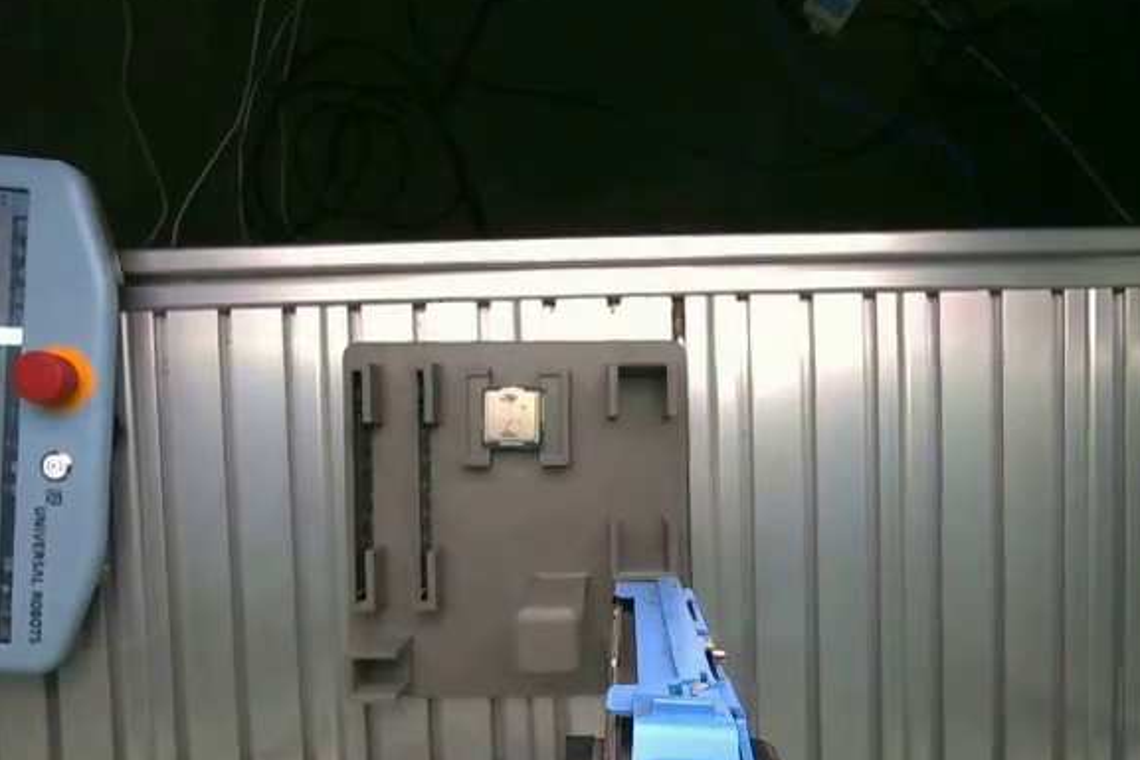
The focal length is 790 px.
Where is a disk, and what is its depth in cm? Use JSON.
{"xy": [665, 652], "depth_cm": 17.9}
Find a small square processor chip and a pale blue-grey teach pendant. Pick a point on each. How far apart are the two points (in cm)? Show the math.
Small square processor chip: pixel (513, 416), depth: about 46.4 cm
Pale blue-grey teach pendant: pixel (46, 499), depth: about 44.4 cm
Difference across the image: about 27.1 cm
Depth difference = 46.4 - 44.4 = 2.0 cm
Total distance = sqrt(difference across the image^2 + depth difference^2) = sqrt(27.1^2 + 2.0^2) = 27.2 cm
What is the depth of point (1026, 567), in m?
0.496
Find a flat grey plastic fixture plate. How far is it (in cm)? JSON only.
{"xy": [454, 578], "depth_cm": 47.9}
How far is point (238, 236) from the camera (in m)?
1.302
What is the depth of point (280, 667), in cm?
48.9
